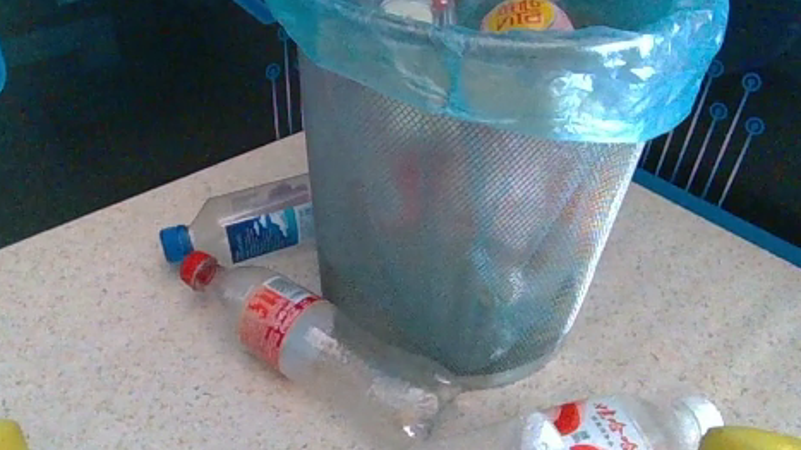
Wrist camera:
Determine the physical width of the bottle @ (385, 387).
roughly 5.7 cm
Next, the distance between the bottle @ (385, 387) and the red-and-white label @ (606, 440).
Somewhere around 14.0 cm.
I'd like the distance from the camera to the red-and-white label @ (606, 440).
Close to 39.5 cm.
